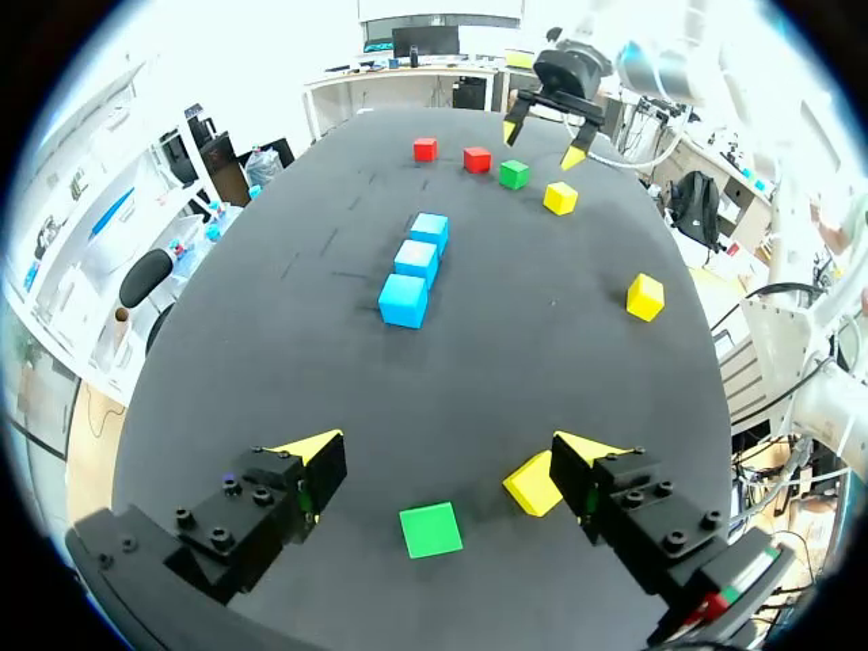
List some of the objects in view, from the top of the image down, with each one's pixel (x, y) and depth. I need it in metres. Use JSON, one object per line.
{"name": "red cube", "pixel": [425, 149], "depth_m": 0.381}
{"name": "red cube", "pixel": [476, 159], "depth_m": 0.354}
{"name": "green cube", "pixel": [514, 174], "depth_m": 0.330}
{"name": "yellow cube", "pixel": [560, 198], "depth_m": 0.303}
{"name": "blue cube", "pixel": [427, 227], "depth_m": 0.259}
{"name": "blue cube", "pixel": [418, 259], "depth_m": 0.236}
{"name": "yellow cube", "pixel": [646, 296], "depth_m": 0.219}
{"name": "blue cube", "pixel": [403, 299], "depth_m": 0.213}
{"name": "yellow cube", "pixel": [530, 484], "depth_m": 0.144}
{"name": "green cube", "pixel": [429, 530], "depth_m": 0.131}

